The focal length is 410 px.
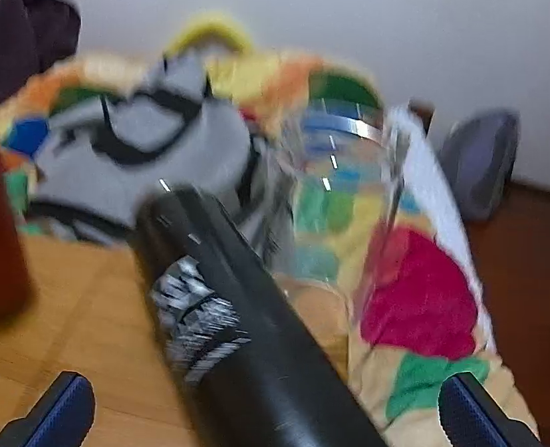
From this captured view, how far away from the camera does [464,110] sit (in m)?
1.59

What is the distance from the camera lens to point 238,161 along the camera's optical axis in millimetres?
437

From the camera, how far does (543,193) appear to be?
1739mm

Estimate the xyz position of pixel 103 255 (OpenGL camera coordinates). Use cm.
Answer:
(-12.0, -2.1, -26.9)

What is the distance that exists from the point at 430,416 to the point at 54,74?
0.89 meters

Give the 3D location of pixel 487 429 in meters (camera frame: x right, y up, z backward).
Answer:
(0.050, -0.046, -0.078)

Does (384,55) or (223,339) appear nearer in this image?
(223,339)

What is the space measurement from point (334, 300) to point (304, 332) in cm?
6.0

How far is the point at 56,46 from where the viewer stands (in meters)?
0.84

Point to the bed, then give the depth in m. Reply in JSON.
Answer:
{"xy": [406, 279], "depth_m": 0.408}

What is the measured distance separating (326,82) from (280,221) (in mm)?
640

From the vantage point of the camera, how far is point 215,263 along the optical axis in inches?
6.99

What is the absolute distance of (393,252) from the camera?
419 mm

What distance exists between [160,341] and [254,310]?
85 mm

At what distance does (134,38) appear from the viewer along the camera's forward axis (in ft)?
5.10

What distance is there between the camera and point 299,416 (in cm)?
12.2

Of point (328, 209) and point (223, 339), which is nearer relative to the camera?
point (223, 339)

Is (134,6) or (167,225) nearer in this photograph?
(167,225)
